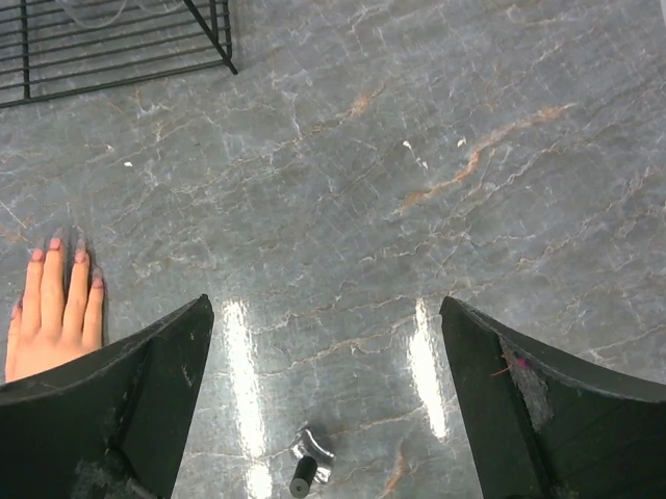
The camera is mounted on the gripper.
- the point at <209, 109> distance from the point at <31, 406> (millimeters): 371
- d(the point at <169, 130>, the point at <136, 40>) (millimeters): 99
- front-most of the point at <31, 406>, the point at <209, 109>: point at <31, 406>
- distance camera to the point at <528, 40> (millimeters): 359
